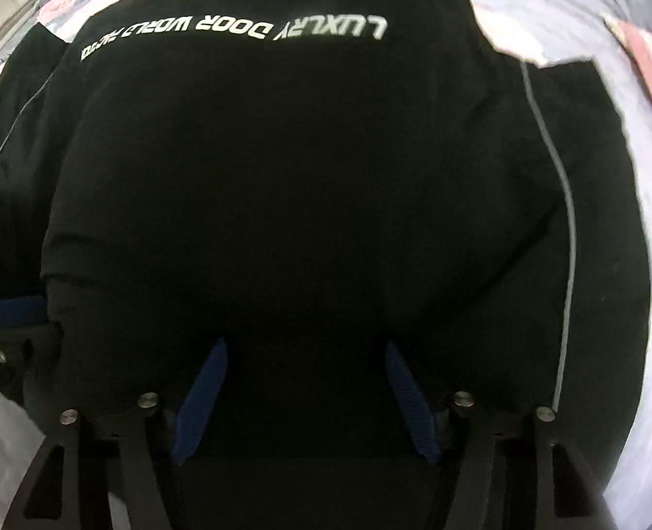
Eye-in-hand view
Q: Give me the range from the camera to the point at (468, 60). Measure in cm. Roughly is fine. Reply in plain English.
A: The depth of the point at (468, 60) is 13 centimetres.
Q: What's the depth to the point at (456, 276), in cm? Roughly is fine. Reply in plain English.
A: From where the picture was taken, the point at (456, 276) is about 12 centimetres away.
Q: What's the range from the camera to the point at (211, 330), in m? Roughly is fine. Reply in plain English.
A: In camera coordinates, the point at (211, 330) has a depth of 0.12 metres.
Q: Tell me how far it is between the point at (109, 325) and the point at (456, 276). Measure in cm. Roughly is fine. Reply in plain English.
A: The distance from the point at (109, 325) to the point at (456, 276) is 16 centimetres.
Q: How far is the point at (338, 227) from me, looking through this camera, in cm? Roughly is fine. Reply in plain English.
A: The estimated depth of the point at (338, 227) from the camera is 12 centimetres.
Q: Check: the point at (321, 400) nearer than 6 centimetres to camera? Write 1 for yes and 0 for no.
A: 0
